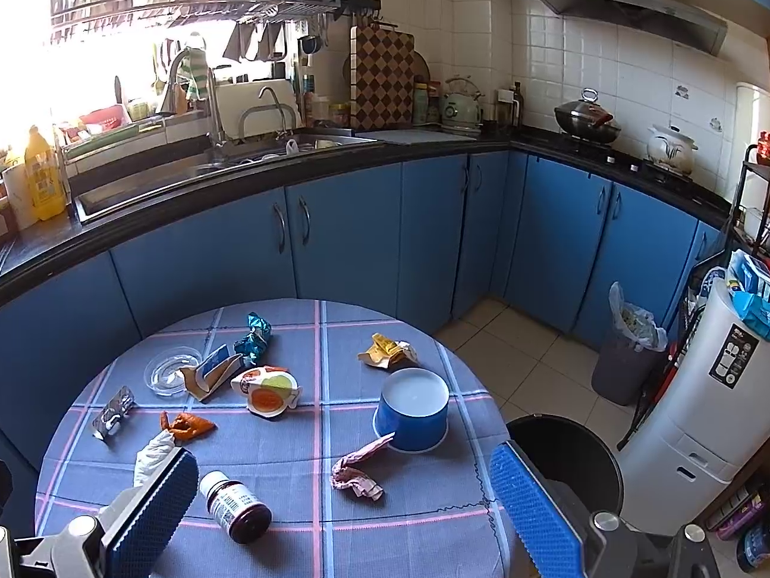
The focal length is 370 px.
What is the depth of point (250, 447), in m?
0.38
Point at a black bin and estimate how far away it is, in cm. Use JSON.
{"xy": [564, 463], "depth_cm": 48.8}
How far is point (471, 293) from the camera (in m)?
1.54
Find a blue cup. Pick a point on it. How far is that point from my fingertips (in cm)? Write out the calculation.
Where the fingertips would meet: at (346, 444), depth ≈ 12.9 cm
Blue cup: at (412, 409), depth ≈ 35.2 cm
Forward = object depth - fingertip depth = 35.2 - 12.9 = 22.3 cm
Right of the fingertips ≈ 6.7 cm
Down from the fingertips ≈ 2.9 cm
Total distance = √(forward² + right² + down²) = √(22.3² + 6.7² + 2.9²) = 23.5 cm
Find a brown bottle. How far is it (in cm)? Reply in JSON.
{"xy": [235, 506], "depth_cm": 28.0}
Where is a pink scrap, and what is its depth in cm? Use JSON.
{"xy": [343, 477], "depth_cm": 33.4}
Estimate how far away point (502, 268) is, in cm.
156.9
